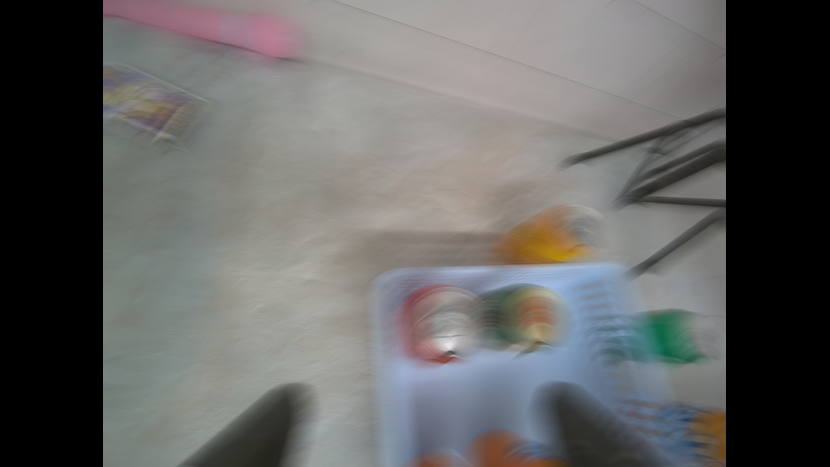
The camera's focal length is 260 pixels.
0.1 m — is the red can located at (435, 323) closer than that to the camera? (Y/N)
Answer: N.
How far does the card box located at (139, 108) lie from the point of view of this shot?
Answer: 0.290 m.
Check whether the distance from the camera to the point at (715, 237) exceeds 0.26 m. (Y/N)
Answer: Y.
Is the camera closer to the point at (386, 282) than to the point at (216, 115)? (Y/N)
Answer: Y.
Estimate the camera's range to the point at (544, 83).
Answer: 0.478 m.
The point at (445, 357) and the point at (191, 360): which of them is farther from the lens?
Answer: The point at (191, 360).
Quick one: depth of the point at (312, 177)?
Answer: 0.340 m.
